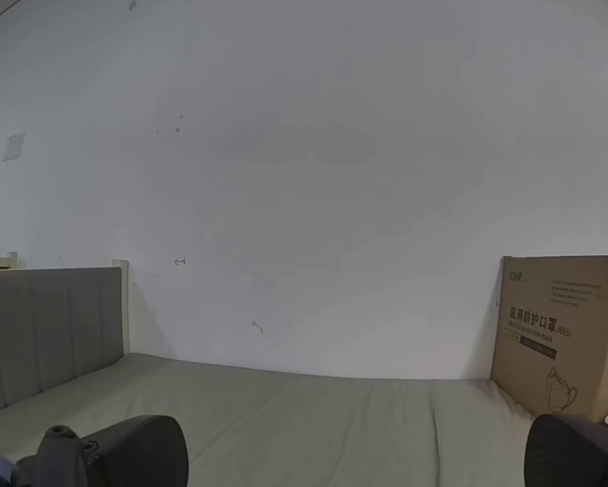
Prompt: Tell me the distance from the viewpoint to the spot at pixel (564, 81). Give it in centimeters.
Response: 101.6

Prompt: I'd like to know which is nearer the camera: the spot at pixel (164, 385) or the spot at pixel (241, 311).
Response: spot at pixel (164, 385)

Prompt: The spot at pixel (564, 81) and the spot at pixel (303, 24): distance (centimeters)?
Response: 123.2

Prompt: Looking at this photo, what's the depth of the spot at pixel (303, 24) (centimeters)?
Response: 122.3

